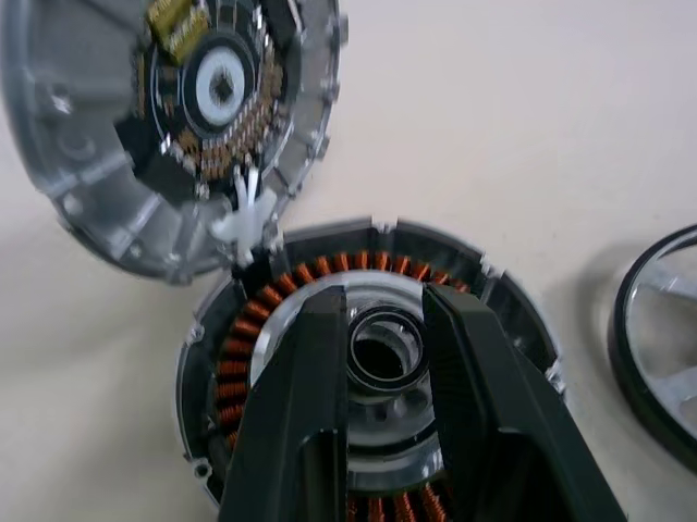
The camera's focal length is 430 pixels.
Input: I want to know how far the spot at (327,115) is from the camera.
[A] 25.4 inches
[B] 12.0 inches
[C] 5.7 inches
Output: C
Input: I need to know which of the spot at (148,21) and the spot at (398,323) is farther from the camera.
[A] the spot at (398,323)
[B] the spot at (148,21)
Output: A
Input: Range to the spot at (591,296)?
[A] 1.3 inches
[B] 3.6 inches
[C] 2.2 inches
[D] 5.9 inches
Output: D
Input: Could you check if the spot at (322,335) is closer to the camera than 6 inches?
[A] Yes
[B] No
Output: A
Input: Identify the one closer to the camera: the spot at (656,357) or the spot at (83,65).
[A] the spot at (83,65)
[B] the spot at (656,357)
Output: A
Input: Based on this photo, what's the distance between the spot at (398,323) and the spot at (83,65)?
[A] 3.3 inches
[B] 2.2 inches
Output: A
